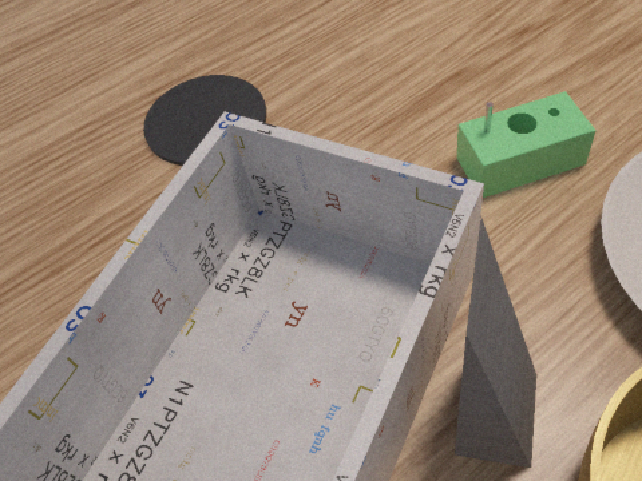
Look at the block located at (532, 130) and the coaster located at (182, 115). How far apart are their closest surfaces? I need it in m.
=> 0.142
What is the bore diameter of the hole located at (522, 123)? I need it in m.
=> 0.019
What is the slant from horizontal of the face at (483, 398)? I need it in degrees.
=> 90
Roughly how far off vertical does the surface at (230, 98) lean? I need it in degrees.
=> 90
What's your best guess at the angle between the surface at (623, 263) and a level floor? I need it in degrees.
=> 35
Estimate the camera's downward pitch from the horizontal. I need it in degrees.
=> 54
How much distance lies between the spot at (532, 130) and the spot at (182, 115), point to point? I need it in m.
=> 0.253
